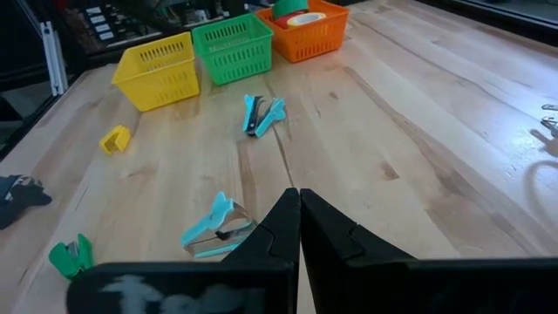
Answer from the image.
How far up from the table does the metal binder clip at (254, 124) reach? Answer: Its top is 2.3 cm up.
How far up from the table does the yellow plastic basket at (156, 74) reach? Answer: Its top is 5.5 cm up.
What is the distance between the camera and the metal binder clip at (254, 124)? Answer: Maybe 31.1 cm.
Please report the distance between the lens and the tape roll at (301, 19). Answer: Approximately 43.7 cm.
